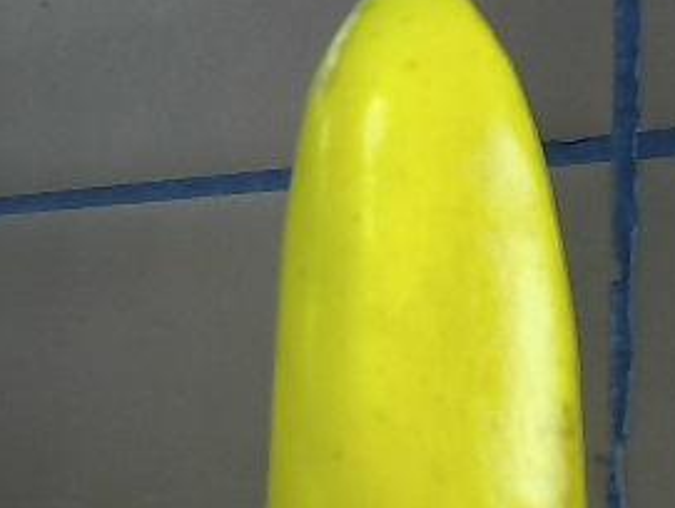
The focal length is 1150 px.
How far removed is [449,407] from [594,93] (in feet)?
1.025

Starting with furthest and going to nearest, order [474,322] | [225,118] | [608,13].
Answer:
[225,118], [608,13], [474,322]

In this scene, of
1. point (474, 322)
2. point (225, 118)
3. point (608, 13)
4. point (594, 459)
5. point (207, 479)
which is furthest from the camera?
point (225, 118)

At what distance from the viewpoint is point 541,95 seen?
434mm

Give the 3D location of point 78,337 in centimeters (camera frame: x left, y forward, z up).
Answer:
(12.4, 55.2, -4.0)

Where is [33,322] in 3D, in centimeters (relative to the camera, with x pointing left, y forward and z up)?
(15.1, 57.2, -3.4)

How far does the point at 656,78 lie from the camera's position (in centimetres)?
40.9

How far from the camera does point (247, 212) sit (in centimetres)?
50.6

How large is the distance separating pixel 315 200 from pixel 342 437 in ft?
0.103

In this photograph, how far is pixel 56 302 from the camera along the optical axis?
0.565 m

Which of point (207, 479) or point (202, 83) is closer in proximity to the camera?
point (207, 479)

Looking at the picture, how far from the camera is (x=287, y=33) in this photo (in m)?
0.512

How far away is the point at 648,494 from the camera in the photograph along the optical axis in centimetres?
38.4

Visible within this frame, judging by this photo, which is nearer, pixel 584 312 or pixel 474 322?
pixel 474 322

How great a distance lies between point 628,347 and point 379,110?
0.896 feet

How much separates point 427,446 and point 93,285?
1.453 ft

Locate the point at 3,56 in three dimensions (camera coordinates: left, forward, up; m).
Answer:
(0.183, 0.626, 0.109)

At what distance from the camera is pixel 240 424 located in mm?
486

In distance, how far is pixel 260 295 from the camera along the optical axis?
493 millimetres

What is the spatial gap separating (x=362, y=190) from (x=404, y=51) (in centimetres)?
2.3

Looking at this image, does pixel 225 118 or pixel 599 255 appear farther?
pixel 225 118

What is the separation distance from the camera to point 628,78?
0.415m

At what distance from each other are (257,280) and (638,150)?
6.78 inches
